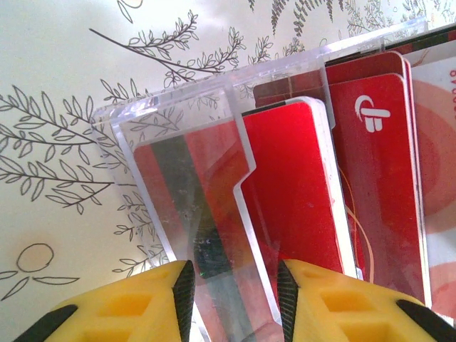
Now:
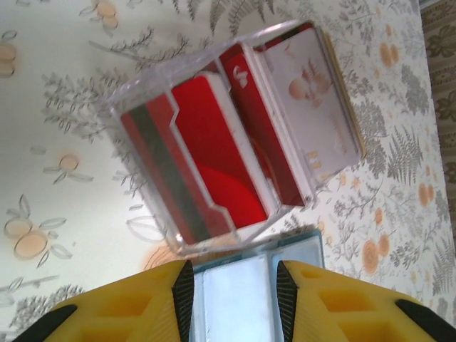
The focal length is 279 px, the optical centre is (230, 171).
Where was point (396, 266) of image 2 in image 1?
hidden
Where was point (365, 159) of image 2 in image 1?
hidden
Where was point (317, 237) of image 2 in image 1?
hidden
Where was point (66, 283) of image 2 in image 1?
out of view
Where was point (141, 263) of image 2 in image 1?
out of view
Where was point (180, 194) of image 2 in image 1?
[221, 303]
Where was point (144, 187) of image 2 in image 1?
hidden
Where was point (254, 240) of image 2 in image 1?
hidden
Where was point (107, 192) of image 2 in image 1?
hidden
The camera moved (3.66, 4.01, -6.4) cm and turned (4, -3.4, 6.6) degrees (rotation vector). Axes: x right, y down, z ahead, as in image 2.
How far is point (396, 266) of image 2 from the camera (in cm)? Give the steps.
Match in image 1: hidden, so can't triangulate
Depth by eye ≈ 37.2 cm
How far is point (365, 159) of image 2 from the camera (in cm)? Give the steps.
Match in image 1: hidden, so can't triangulate
Depth by eye ≈ 34.7 cm
